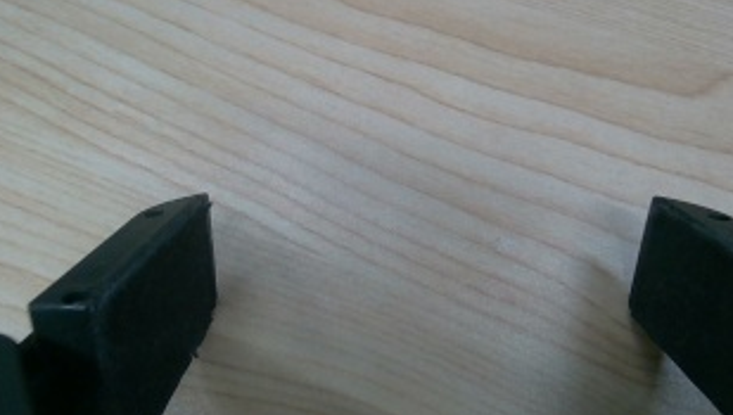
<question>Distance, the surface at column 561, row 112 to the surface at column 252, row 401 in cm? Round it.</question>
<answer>9cm</answer>
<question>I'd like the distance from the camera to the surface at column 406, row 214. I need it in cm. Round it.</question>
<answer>11cm</answer>
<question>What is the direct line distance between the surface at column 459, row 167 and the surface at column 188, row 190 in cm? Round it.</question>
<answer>6cm</answer>
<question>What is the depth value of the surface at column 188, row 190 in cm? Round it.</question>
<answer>11cm</answer>
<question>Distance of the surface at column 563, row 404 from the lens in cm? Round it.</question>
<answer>9cm</answer>
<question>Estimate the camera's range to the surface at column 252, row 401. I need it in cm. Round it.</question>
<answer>9cm</answer>
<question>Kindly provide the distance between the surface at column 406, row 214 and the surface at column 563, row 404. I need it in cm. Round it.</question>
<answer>5cm</answer>
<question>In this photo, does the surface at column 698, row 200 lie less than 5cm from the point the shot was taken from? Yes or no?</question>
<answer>no</answer>
